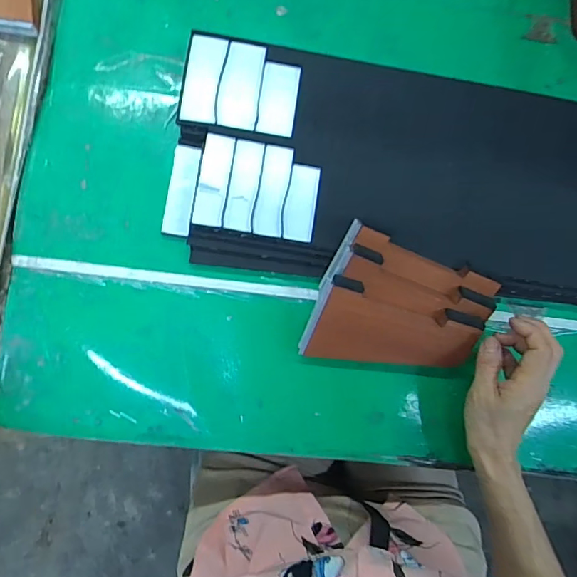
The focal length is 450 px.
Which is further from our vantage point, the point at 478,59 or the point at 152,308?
the point at 478,59

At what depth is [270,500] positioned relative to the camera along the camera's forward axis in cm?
50.3

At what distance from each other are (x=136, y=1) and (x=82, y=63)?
8.7 centimetres

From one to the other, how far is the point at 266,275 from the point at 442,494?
34.5 centimetres

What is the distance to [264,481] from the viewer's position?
53.4 centimetres

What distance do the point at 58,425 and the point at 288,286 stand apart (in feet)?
0.822

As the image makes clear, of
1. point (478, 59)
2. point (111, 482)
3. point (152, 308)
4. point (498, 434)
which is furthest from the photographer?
point (111, 482)

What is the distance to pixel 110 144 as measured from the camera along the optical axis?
1.466ft

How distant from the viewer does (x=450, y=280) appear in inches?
17.13

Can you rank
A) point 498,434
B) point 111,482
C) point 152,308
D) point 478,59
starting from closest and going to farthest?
point 498,434
point 152,308
point 478,59
point 111,482

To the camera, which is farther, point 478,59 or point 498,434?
point 478,59

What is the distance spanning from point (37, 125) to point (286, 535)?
477 mm

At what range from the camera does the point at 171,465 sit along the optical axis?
3.451 ft

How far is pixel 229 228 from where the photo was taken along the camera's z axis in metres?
0.425

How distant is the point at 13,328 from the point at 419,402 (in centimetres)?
39.7

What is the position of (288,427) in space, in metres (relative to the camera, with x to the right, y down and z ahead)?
(0.000, 0.134, 0.434)

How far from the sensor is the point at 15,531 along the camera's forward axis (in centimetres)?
101.2

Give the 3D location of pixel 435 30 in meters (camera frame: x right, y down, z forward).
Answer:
(0.152, -0.267, 0.476)

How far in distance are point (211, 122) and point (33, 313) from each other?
248 mm

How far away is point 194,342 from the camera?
433mm

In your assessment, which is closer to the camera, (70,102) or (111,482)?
(70,102)

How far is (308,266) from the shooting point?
442 millimetres

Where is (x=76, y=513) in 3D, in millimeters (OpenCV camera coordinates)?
(-492, 523, 1033)
